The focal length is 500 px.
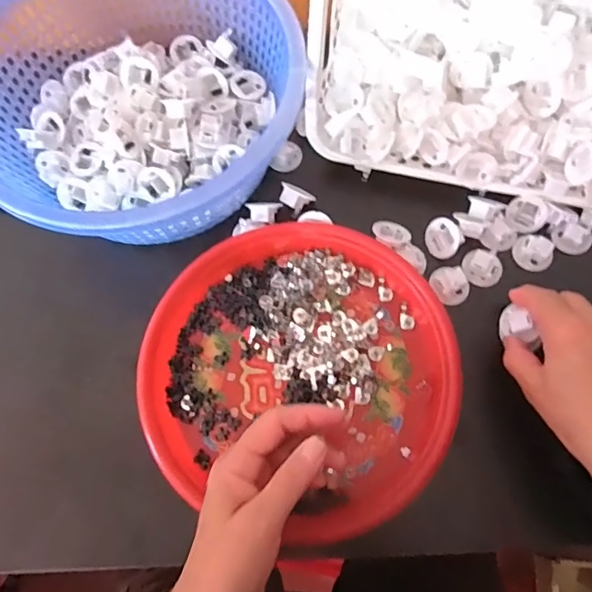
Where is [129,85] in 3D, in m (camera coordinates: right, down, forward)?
(-0.150, -0.189, 0.448)

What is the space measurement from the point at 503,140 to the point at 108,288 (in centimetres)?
35.8

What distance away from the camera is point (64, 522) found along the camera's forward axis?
0.379 meters

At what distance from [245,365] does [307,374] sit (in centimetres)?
5.2

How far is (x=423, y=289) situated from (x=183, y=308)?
196 mm

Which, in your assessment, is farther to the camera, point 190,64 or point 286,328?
point 190,64

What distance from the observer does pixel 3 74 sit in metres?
0.436

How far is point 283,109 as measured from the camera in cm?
36.8

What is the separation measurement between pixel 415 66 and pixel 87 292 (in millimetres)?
334

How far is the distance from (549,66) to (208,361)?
0.351 metres

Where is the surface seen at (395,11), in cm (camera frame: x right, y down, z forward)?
(7.9, -22.6, 39.5)

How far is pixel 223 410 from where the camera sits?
0.392 m

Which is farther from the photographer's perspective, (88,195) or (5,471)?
(88,195)

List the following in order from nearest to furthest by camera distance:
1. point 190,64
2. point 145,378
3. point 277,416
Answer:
point 277,416 < point 145,378 < point 190,64

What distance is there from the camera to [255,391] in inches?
15.61

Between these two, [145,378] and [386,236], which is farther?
[386,236]

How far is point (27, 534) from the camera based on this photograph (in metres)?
0.376

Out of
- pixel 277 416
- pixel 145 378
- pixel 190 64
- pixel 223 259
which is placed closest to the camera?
pixel 277 416

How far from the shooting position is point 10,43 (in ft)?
1.429

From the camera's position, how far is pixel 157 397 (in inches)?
15.13

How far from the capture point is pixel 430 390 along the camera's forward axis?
386 mm

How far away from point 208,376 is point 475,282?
0.239 m

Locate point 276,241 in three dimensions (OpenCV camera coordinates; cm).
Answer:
(-1.7, -4.7, 43.4)
